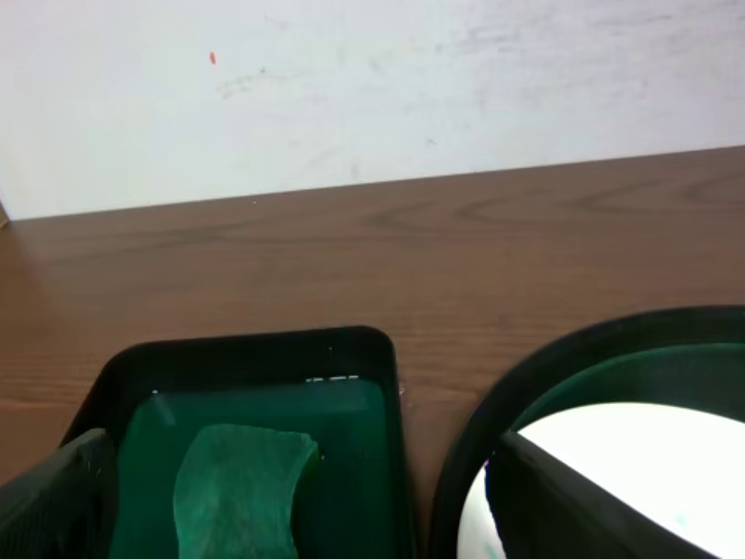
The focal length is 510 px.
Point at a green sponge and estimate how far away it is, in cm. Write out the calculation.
Position in the image: (246, 463)
Edge pixels: (174, 491), (294, 491)
Size in pixels = 294 − 174 = 120 px
True size ≈ 6.2 cm
Depth = focal length × true size ÷ size in pixels = 510 × 6.2 ÷ 120 = 26.4 cm
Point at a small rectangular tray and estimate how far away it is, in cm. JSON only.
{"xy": [294, 381], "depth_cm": 34.1}
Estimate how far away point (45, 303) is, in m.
0.497
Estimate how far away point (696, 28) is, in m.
0.473
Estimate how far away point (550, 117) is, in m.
0.529
